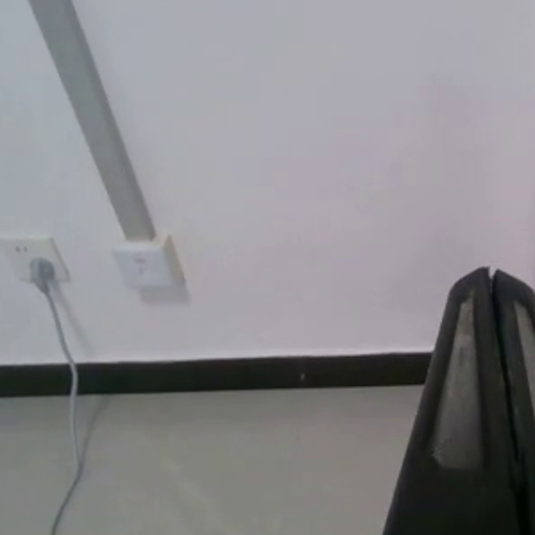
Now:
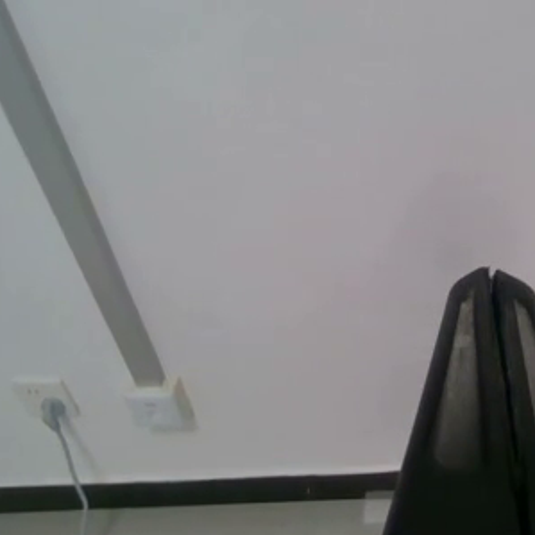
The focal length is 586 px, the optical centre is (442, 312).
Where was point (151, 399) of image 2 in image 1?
[140, 254]
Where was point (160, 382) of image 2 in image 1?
[150, 237]
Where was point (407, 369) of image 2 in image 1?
[400, 225]
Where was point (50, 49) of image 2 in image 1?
out of view
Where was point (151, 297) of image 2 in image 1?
[140, 134]
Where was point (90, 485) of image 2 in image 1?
[82, 365]
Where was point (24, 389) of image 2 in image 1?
[13, 246]
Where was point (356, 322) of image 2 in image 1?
[348, 167]
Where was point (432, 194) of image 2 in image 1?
[422, 10]
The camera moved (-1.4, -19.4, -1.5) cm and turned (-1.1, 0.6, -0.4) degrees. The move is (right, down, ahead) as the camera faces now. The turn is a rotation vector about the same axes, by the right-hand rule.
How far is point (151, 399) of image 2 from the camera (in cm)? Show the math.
Same point in image 1: (140, 254)
Lens distortion: small
Corrected for the turn = (140, 254) rotated by (1.1, -0.6, 0.4) degrees = (132, 240)
Disparity in y = 240 - 399 = -159 px
Pixels from centre = 240 - 312 = -72 px
Depth = (focal length · move down - pixels from centre · move ahead) / disparity = (586 · (-19.4) - (-72) · (-1.5)) / (-159) = (-11368.4 - 108) / (-159) = -11476.4 / (-159) = 72.2 cm
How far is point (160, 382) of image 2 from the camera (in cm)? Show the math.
Same point in image 1: (150, 237)
Lens distortion: small
Corrected for the turn = (150, 237) rotated by (1.1, -0.6, 0.4) degrees = (142, 223)
Disparity in y = 223 - 382 = -159 px
Pixels from centre = 223 - 312 = -89 px
Depth = (focal length · move down - pixels from centre · move ahead) / disparity = (586 · (-19.4) - (-89) · (-1.5)) / (-159) = (-11368.4 - 133.5) / (-159) = -11501.9 / (-159) = 72.3 cm
